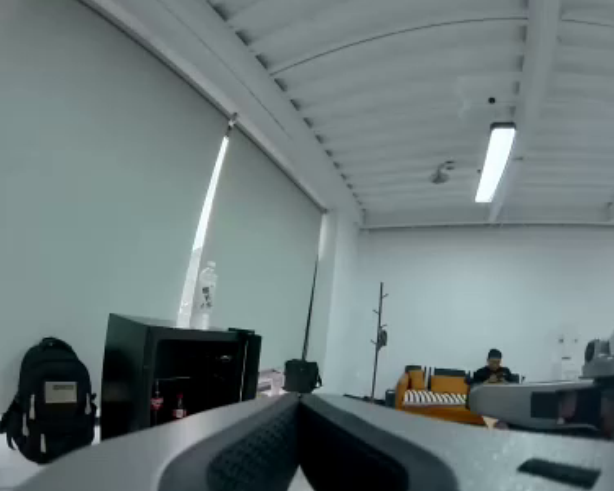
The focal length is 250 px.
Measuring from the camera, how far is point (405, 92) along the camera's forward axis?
1756 millimetres

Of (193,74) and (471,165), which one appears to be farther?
(471,165)

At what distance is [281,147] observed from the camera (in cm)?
219.7

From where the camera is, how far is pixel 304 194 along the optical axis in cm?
282.0

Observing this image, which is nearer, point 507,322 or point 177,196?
point 177,196

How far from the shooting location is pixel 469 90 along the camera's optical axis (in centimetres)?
158.4

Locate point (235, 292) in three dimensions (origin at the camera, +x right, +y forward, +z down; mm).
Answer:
(-541, 1795, 354)

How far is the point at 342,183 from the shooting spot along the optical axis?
3.082 m

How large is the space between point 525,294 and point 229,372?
3.906 m

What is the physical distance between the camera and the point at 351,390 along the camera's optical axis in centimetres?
323.2

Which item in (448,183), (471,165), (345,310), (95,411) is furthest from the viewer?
(345,310)

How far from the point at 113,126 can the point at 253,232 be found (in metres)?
1.244

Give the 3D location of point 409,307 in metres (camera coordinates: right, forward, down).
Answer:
(1.503, 3.377, 0.886)

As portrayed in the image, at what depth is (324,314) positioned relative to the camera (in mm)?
2829

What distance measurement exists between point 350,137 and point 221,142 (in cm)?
128.9

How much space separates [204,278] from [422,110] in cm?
215.2

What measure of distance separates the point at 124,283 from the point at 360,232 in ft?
11.570

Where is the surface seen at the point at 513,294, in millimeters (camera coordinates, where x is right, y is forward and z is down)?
(2916, 2841, 612)

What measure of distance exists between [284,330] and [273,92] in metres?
2.168

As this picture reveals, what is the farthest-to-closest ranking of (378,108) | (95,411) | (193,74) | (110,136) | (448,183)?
(448,183)
(378,108)
(193,74)
(110,136)
(95,411)

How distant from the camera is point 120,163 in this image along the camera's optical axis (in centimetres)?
106.1

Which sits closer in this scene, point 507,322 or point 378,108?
point 378,108

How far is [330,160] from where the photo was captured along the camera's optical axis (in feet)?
8.993
